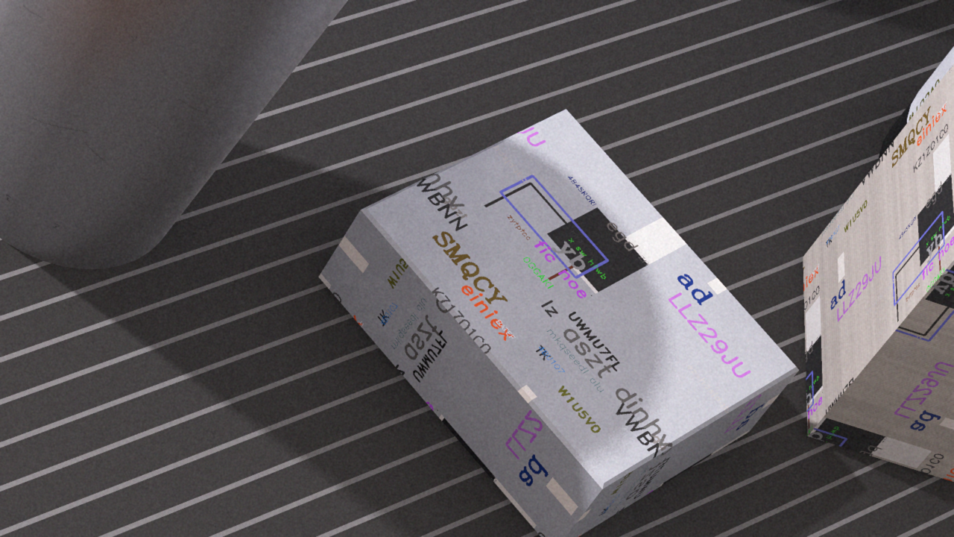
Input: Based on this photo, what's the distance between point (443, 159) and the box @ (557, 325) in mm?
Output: 73 mm
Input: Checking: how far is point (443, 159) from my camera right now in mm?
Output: 855 mm
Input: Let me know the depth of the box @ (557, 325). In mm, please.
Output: 799 mm
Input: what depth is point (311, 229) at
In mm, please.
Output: 824 mm
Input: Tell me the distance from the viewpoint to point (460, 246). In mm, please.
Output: 802 mm
